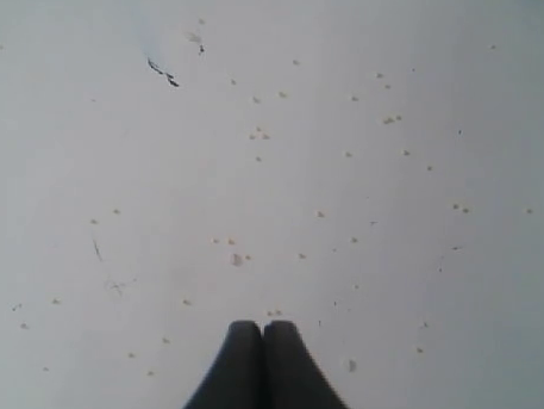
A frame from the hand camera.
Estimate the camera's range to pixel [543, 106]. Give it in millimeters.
about 234 millimeters
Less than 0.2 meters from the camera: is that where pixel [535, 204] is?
no
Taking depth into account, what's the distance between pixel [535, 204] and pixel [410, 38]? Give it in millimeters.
about 81 millimeters
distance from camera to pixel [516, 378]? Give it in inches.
about 9.3 inches
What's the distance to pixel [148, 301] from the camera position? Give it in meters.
about 0.218 meters
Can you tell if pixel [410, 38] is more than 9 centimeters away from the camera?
yes
